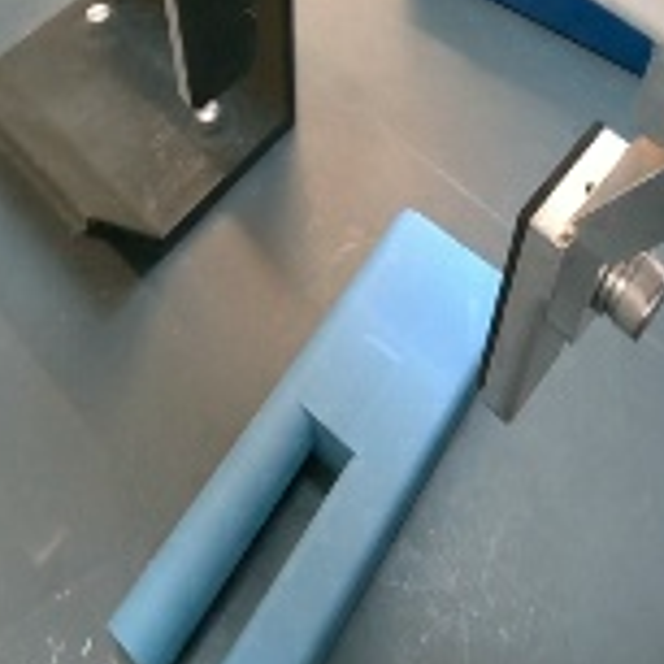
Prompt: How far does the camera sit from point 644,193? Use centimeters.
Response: 9.5cm

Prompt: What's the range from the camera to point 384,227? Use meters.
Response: 0.276m

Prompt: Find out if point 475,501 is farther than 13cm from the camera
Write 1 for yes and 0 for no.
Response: 1

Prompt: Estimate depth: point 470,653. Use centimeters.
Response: 20.5cm

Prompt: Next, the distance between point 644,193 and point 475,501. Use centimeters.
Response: 14.3cm

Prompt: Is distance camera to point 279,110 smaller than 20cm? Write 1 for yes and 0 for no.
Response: 0

